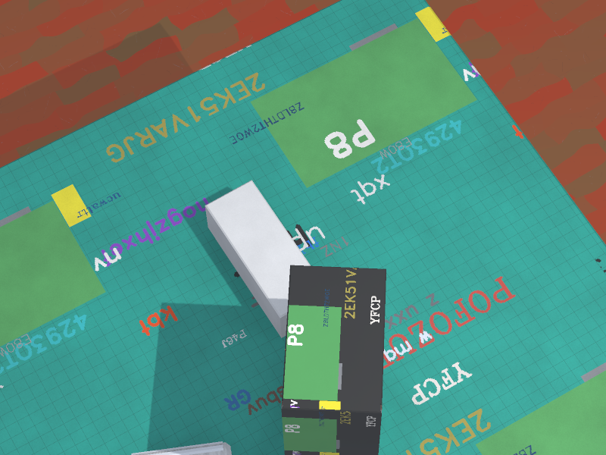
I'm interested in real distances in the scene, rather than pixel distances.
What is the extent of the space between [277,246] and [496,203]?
6.95 inches

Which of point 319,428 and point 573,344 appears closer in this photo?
point 319,428

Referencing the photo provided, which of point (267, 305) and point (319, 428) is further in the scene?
point (267, 305)

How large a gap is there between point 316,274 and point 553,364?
237 mm

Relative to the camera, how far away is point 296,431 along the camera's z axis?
103.0cm

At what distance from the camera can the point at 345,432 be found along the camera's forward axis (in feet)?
3.373

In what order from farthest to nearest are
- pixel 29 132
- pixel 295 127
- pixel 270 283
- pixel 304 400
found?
pixel 29 132, pixel 295 127, pixel 270 283, pixel 304 400

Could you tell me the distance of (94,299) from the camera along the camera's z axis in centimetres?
121.2

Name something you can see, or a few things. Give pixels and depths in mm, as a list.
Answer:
- block (256, 248): 1187 mm

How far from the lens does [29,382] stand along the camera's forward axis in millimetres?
1184

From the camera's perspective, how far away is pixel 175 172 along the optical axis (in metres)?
1.259

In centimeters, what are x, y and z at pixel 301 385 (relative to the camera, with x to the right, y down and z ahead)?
(-0.1, 9.6, 100.2)

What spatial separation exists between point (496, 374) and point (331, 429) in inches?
7.85

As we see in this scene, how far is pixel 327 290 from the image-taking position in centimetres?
103.0

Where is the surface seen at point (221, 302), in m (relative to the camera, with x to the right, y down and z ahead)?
(-0.060, 0.055, 1.210)

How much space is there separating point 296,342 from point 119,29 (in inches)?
47.27

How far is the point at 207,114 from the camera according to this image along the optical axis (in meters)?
1.282

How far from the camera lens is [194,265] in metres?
1.224
